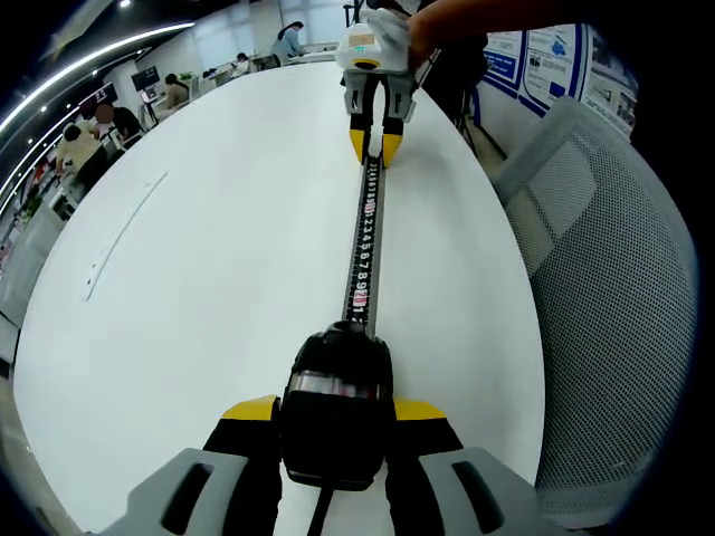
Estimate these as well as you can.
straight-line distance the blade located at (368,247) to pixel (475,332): 12.1 centimetres
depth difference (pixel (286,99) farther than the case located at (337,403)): 42.8 centimetres
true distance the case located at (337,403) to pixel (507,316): 17.4 centimetres
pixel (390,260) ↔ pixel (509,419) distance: 17.5 centimetres
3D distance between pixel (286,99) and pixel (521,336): 74.0 centimetres
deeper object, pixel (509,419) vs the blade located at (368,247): The blade located at (368,247)
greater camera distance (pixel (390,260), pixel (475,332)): Pixel (390,260)
